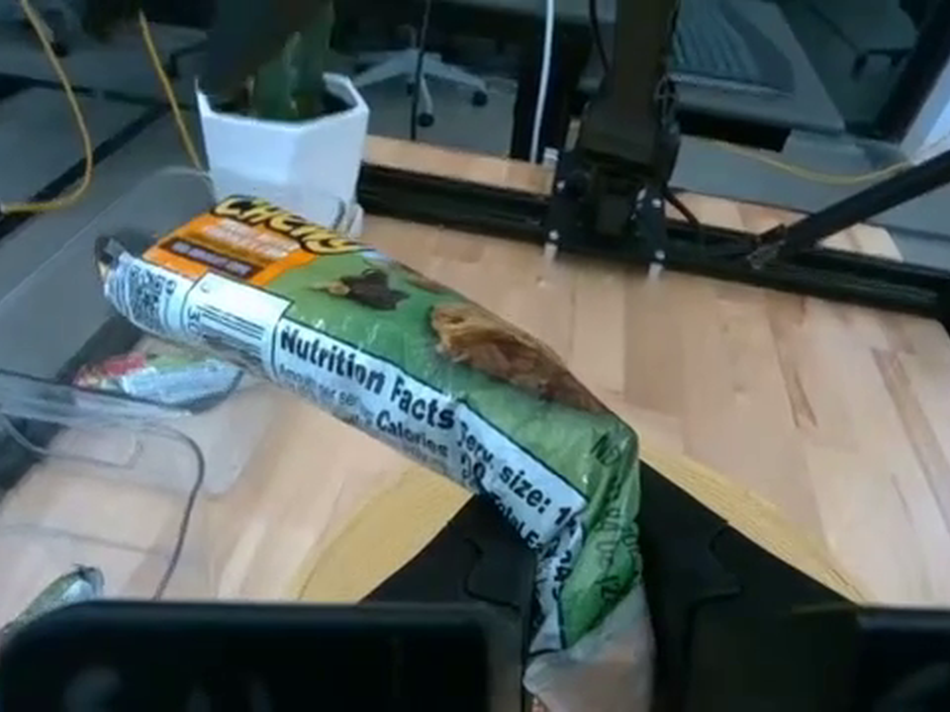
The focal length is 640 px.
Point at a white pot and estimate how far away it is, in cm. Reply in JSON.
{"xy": [266, 155], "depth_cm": 50.5}
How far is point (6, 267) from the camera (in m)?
1.969
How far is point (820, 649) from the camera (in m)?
0.035
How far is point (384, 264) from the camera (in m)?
0.111
